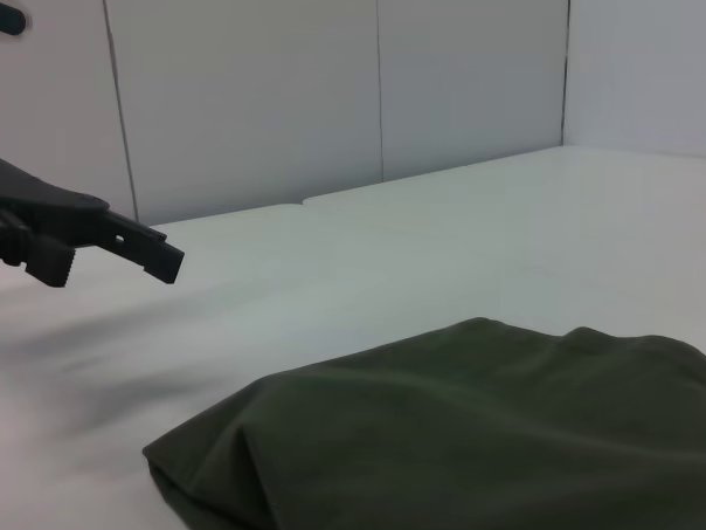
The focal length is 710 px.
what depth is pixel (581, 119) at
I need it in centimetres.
127.8 centimetres from the camera.
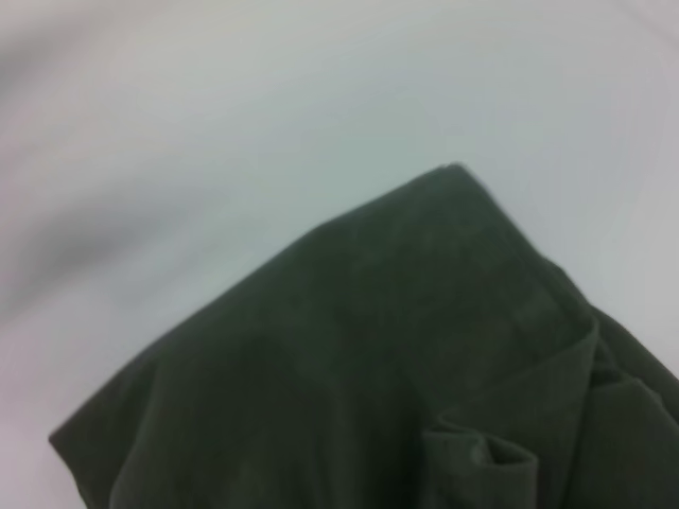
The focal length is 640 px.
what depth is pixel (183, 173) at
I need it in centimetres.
37.6 centimetres from the camera.
